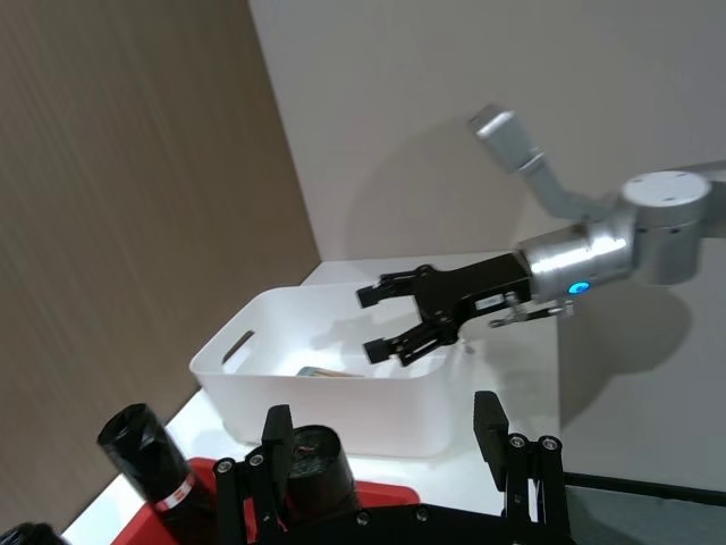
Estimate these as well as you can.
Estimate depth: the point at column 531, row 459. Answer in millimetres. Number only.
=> 153
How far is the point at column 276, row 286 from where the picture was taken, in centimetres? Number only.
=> 83.9
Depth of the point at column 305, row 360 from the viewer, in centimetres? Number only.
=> 65.0
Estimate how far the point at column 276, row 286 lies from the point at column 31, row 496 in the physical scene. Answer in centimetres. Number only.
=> 47.0
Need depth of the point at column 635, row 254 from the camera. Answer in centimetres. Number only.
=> 36.0
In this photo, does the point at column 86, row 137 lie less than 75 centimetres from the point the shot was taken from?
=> yes
